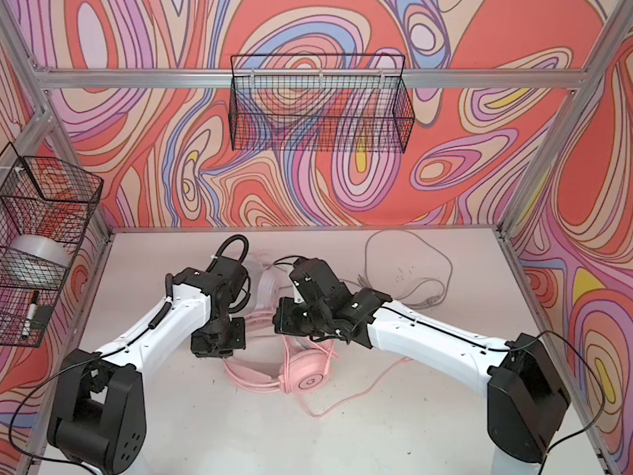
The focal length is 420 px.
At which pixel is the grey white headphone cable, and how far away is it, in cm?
(451, 274), 114.1 cm
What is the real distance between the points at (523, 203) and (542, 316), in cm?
33.0
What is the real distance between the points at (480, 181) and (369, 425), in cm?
75.0
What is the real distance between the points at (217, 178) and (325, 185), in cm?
30.1
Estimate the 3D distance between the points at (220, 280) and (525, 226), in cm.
97.8
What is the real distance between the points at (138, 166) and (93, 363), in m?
0.756
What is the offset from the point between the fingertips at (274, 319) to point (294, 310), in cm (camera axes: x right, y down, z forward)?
3.8, -2.7, -9.6
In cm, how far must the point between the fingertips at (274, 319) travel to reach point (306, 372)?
13.2
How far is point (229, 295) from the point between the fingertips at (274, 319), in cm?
19.9
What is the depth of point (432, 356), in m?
0.548
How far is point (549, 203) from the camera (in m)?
1.094
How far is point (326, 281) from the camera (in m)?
0.667
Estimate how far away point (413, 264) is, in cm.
116.2
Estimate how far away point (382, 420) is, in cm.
87.5
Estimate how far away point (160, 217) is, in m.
1.247
